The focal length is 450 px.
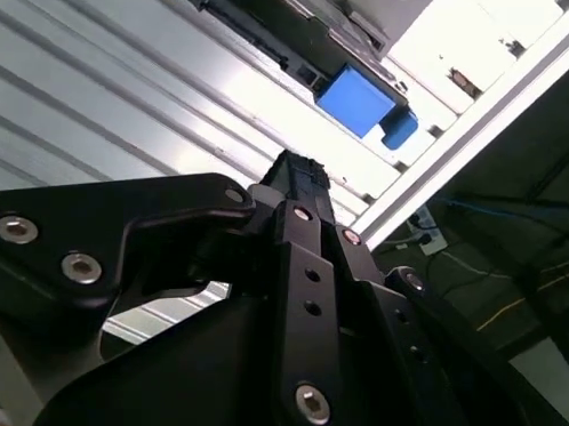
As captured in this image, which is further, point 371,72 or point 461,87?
point 461,87

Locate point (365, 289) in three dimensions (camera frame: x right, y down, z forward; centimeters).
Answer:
(1.8, 1.7, 10.5)

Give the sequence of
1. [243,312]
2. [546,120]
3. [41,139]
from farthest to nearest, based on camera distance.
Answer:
[546,120] > [41,139] > [243,312]

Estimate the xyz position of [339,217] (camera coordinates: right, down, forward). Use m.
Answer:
(0.050, 0.004, 0.411)

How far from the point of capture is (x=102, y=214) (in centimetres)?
8.5

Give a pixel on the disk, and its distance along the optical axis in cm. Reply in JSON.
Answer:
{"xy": [270, 21], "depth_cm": 17.0}

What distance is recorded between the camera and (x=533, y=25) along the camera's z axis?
0.321 m

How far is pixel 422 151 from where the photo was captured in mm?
374

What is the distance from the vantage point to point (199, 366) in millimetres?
73

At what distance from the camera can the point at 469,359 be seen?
0.345 feet

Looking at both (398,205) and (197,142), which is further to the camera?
(398,205)

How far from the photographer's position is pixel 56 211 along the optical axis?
0.262 ft

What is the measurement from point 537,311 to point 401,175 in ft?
4.440

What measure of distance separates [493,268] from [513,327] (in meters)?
0.310

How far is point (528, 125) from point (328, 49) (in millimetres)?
1245

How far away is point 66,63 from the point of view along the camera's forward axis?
1.079 feet

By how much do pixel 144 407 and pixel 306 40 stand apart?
14.9 cm

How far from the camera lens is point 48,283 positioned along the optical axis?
6.7cm
